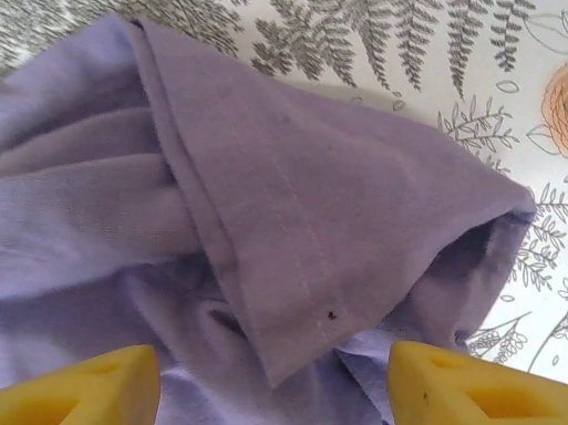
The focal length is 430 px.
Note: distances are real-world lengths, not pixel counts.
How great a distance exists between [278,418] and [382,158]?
8.0cm

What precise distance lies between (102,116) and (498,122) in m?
0.147

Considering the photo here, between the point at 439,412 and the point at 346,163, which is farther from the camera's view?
the point at 346,163

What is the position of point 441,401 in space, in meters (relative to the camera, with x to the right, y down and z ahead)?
(0.025, 0.030, 0.070)

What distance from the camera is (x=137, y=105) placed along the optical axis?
14.1cm

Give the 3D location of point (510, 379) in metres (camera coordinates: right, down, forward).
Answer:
(0.038, 0.028, 0.074)

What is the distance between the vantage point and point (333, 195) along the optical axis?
12.3 cm

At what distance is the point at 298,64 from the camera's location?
0.158 metres

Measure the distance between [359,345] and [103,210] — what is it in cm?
8.2

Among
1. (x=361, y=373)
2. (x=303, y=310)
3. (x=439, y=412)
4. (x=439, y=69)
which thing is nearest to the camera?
(x=439, y=412)

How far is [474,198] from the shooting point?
0.420ft

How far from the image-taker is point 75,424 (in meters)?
0.061

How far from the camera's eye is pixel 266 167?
0.403 ft

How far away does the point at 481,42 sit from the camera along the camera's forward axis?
0.555 feet

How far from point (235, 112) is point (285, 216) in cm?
3.5

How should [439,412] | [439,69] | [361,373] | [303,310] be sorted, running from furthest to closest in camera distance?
[439,69] > [361,373] > [303,310] > [439,412]

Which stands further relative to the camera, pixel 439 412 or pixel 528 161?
pixel 528 161

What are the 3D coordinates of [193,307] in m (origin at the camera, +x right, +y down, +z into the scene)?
(-0.027, 0.028, 0.127)

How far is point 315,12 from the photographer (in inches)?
6.23

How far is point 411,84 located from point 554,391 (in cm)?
12.3

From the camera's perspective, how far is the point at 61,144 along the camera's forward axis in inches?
4.94

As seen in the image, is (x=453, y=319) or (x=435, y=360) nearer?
(x=435, y=360)

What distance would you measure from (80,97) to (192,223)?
0.202ft
